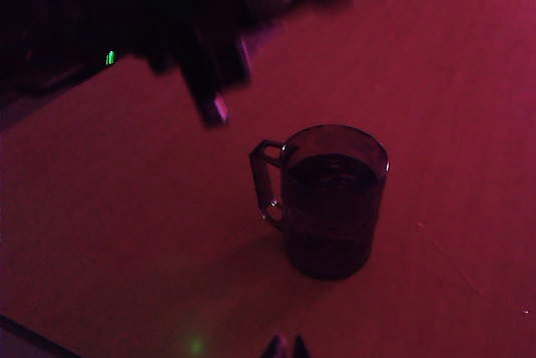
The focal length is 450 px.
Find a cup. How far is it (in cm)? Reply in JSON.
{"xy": [335, 165], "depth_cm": 35.4}
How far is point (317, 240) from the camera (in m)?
0.334
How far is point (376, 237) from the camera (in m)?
0.395
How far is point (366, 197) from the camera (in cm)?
30.9
